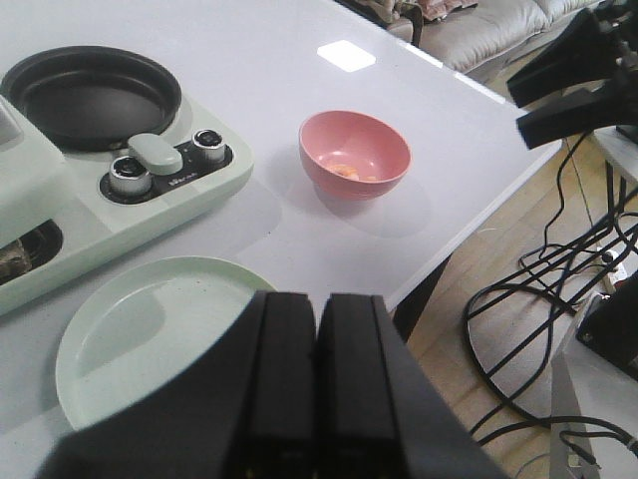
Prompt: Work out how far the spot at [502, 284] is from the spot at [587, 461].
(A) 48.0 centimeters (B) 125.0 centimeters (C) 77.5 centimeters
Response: B

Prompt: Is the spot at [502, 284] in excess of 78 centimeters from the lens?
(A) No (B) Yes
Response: B

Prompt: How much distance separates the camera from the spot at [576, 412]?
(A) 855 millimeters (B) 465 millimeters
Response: B

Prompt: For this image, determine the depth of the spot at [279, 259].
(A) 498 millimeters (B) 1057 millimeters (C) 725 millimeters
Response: A

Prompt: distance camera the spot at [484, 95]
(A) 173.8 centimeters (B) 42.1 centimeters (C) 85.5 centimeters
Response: C

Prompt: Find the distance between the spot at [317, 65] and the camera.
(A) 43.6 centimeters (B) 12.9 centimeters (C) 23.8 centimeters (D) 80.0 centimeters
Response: D

